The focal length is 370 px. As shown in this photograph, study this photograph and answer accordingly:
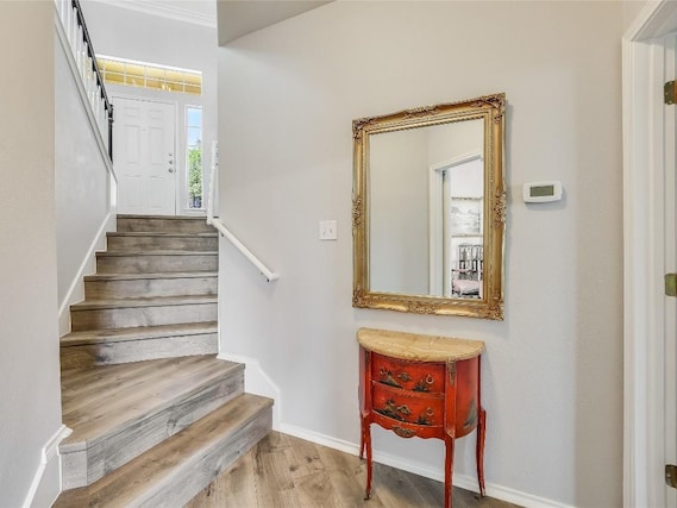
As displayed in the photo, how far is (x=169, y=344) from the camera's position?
239 centimetres

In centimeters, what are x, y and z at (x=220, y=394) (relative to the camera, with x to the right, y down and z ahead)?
(-69, 82, 216)

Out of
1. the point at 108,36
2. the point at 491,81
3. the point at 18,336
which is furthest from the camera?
the point at 108,36

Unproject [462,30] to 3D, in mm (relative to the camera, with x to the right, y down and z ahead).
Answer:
(575, -1041, 1746)

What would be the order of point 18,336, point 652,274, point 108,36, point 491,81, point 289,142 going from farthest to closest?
point 108,36 > point 289,142 > point 491,81 > point 652,274 > point 18,336

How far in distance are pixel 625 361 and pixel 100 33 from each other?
18.8 ft

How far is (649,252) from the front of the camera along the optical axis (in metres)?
1.38

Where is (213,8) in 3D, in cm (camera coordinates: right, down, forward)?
(-157, -307, 465)

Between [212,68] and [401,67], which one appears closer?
[401,67]

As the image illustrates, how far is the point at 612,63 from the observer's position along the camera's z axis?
1.49 meters

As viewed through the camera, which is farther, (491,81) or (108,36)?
(108,36)

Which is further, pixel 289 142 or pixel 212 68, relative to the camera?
pixel 212 68

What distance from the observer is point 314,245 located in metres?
2.14

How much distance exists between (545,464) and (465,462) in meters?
0.34

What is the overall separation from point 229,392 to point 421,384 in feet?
4.07

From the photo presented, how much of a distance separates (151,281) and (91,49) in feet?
6.71

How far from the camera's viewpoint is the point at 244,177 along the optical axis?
2380 millimetres

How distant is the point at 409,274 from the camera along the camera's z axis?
1.89m

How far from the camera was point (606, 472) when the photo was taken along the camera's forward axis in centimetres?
154

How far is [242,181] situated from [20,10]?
4.24 feet

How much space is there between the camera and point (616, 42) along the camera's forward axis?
148 cm

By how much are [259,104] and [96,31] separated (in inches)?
139

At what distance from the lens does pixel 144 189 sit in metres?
4.77
